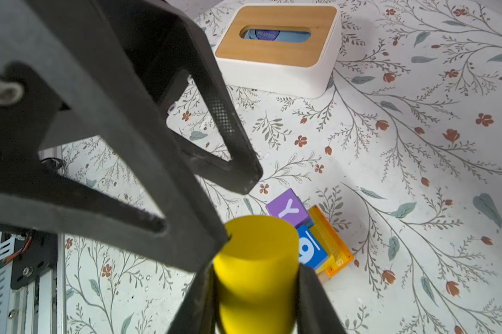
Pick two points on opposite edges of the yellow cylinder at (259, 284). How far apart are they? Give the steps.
Actual size ≈ 2.5 cm
Edge pixels: (217, 284), (296, 284)
Size in the image = 296 − 217 = 79 px
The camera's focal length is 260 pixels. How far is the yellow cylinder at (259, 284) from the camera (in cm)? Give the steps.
Depth = focal length × actual size / size in the image = 260 × 2.5 / 79 = 8.2 cm
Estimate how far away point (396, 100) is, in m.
0.350
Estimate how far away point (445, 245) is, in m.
0.260
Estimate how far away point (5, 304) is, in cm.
37.6
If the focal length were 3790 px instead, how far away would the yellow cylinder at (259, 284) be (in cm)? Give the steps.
Depth = focal length × actual size / size in the image = 3790 × 2.5 / 79 = 119.9 cm
